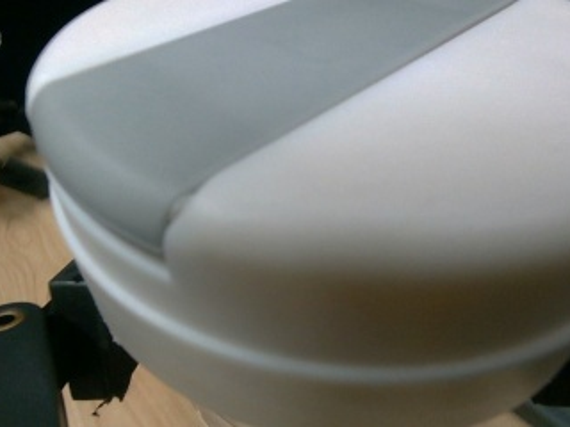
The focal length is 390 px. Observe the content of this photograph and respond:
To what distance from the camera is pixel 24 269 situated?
264mm

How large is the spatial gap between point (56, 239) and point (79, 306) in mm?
252

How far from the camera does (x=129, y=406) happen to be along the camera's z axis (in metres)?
0.192

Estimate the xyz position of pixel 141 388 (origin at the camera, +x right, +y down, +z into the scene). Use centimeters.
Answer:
(-7.5, 9.2, 19.8)

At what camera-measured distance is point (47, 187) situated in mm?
308

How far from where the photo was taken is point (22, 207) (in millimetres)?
315

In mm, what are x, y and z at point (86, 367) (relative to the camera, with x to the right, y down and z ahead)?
(-39, 30, 74)

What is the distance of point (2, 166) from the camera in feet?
0.952

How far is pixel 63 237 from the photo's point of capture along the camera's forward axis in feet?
0.941

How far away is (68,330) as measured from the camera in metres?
0.073

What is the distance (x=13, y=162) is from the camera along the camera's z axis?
29.4cm
